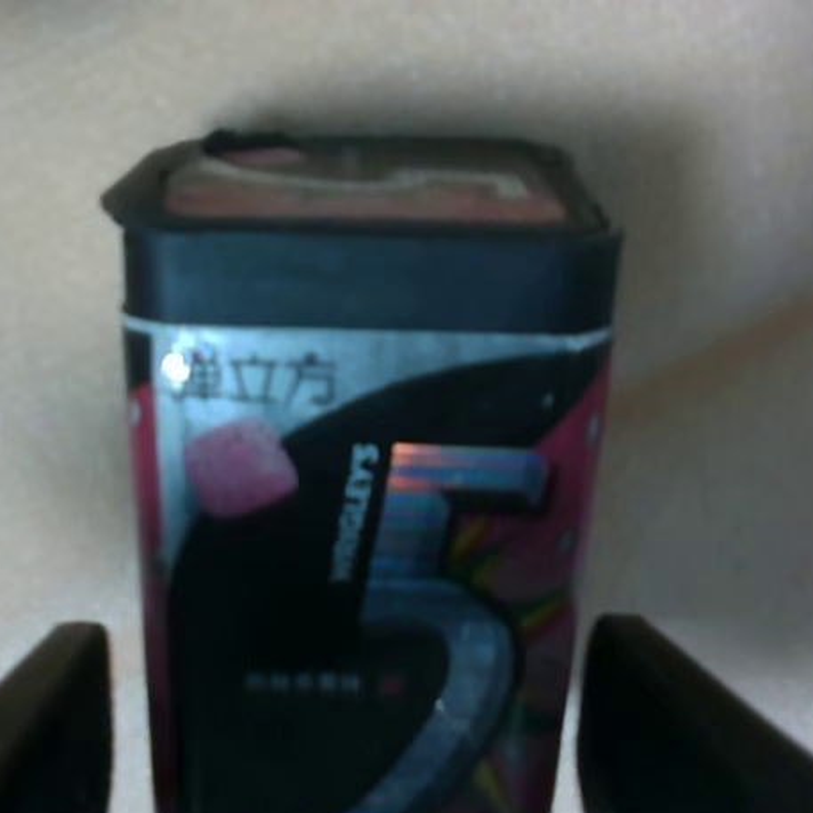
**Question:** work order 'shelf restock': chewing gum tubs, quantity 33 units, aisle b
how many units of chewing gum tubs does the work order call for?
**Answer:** the work order calls for 33 units.

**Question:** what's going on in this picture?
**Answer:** a dark container of wrigley's 5 gum stands on a pale beige surface, with the dark tips of a gripper at the bottom corners.

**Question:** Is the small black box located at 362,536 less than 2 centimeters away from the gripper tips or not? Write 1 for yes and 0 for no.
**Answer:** 0

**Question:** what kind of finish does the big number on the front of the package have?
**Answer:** shiny, metallic and rainbow-tinted

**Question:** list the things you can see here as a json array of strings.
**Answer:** ["gum container", "two dark gripper fingers", "pale beige surface"]

